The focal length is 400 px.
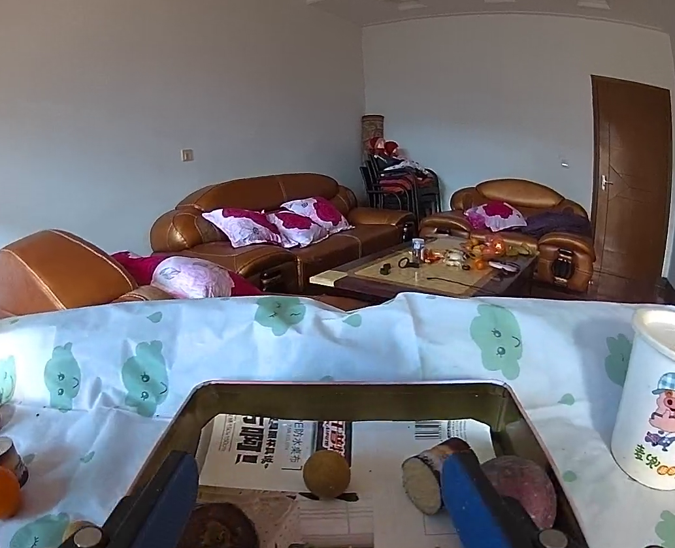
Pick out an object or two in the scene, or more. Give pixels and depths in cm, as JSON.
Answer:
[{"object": "dark fruit", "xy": [214, 544], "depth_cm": 14.0}, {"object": "newspaper-lined tin box", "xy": [353, 387], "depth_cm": 23.7}, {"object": "yellowish round fruit", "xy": [327, 473], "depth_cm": 19.5}, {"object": "purplish fruit", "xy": [523, 488], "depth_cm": 13.9}]

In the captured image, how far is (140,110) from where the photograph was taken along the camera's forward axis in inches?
92.83

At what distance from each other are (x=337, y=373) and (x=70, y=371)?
24.0 centimetres

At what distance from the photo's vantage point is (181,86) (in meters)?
2.60

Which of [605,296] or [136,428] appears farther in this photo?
[605,296]

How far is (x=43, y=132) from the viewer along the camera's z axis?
5.939 ft

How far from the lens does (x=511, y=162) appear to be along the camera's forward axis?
3861 millimetres

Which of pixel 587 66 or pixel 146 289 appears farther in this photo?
pixel 587 66

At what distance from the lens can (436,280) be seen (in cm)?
168.9

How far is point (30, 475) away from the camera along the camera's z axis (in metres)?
0.20

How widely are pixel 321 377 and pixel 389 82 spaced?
4732 mm

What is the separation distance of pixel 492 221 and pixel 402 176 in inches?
43.88

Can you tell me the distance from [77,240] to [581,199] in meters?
4.21

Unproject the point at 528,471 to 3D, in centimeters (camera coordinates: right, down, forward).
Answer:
(8.6, 8.2, 14.7)

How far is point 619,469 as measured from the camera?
198mm

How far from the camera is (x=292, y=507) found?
0.19 meters

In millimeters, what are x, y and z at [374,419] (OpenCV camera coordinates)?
(25, 93, 246)

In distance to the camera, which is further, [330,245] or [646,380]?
[330,245]
